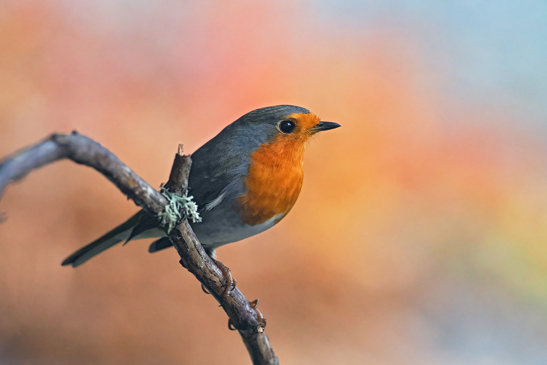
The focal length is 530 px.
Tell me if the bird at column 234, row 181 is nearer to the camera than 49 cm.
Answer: yes
